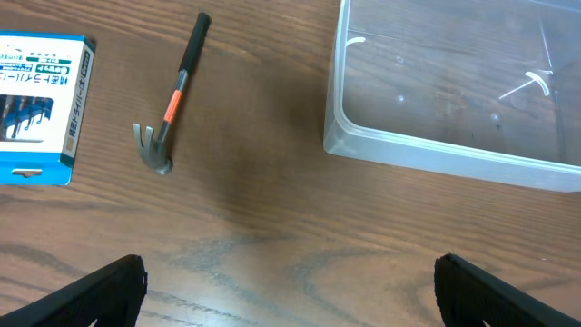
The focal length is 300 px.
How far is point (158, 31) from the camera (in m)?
0.329
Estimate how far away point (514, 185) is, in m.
0.332
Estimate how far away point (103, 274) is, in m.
0.077
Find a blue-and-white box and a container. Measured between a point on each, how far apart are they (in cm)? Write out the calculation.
Blue-and-white box: pixel (45, 58), depth ≈ 28.2 cm
Container: pixel (455, 94), depth ≈ 35.4 cm
Offset in the image plane ≈ 43.6 cm
Depth offset = 35.4 − 28.2 = 7.2 cm
Straight-line distance = √(offset in the image plane² + depth offset²) = √(43.6² + 7.2²) = 44.2 cm
